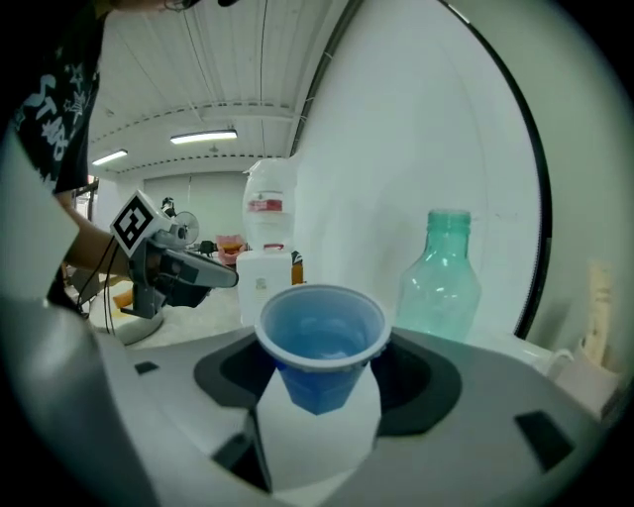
**Question:** I want the one farther from the camera, the surface at [447, 294] or the surface at [254, 263].
**Answer:** the surface at [254, 263]

**Question:** Can you tell how far the surface at [257, 349] is from the camera, in cm?
**Answer:** 7.7 centimetres

**Question:** Measure the straight-line distance from the surface at [254, 263] to the surface at [215, 277]. Report lengths in cm.
**Answer:** 55.2 centimetres

**Question:** Camera distance of the surface at [330, 296], in cm?
**Answer:** 11.3 centimetres

**Question:** How far is the surface at [215, 277] from where the picture was taken, in cm?
**Answer:** 17.5 centimetres

**Question:** I'd like to know which is nearer the camera: the surface at [454, 258] or the surface at [439, 180].
**Answer:** the surface at [454, 258]

**Question:** What's the as-the-crow-flies distance from the surface at [439, 180] to the surface at [447, 294], in cm?
**Answer:** 27.1 centimetres

